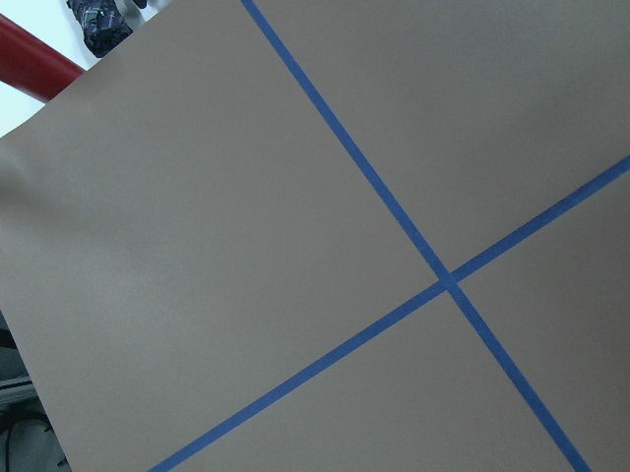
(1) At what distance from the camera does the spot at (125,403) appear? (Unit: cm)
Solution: 43.8
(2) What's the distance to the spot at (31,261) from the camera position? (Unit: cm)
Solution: 48.6
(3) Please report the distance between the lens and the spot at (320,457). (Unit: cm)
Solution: 38.9
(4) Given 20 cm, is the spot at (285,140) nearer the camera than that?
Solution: Nope
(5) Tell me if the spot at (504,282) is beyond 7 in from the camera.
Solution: Yep
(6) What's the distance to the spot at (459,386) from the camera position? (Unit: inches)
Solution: 14.6
